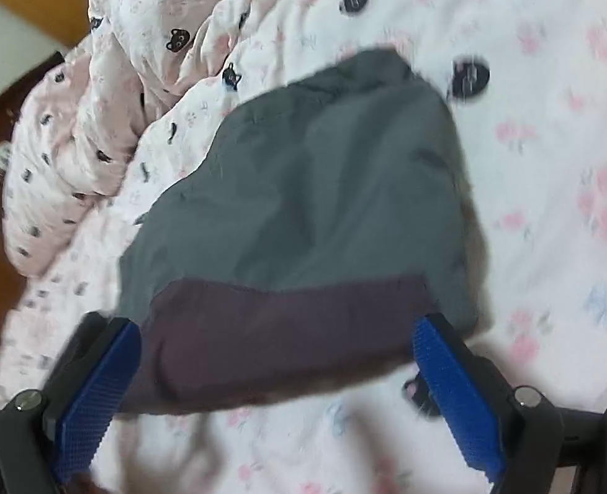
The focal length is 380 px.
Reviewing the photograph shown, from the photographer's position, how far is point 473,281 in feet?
0.48

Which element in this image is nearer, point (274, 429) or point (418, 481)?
point (418, 481)

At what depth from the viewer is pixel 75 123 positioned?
0.70 m

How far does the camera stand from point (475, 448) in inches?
2.92

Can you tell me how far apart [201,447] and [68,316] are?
1.867ft

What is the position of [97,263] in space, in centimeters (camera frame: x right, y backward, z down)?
(-36.3, -60.5, 3.6)

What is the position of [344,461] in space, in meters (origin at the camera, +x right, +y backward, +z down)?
(0.020, -0.150, 0.096)

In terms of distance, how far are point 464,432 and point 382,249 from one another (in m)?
0.09

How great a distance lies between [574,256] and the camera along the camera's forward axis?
0.12 meters

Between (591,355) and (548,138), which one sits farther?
(548,138)

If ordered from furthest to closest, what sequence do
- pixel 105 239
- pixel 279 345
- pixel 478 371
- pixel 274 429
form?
1. pixel 105 239
2. pixel 274 429
3. pixel 279 345
4. pixel 478 371

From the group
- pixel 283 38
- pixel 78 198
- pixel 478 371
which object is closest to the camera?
pixel 478 371

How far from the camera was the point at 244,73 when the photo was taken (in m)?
0.35

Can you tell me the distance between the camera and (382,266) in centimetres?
15.2

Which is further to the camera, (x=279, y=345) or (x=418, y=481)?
(x=279, y=345)

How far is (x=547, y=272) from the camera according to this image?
0.12 m

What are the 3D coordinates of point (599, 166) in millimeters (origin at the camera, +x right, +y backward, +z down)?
(121, -117, -28)

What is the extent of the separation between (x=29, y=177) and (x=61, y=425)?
92.7 cm

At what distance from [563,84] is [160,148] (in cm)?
50.6

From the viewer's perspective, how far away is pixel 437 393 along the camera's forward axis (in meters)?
0.10

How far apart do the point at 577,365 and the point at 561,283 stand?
3.2 centimetres

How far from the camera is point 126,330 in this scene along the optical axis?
0.334 ft

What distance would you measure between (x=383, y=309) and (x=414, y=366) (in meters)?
0.03
